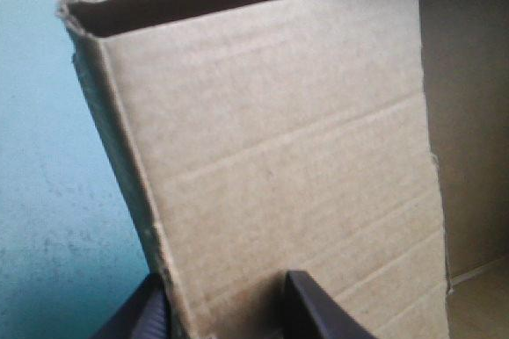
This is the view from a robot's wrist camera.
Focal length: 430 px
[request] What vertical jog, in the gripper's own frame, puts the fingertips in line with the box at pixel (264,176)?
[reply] 35 mm up.
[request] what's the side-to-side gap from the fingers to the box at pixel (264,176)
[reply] 9 mm to the right.
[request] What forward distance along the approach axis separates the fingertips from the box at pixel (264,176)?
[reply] 6 mm.
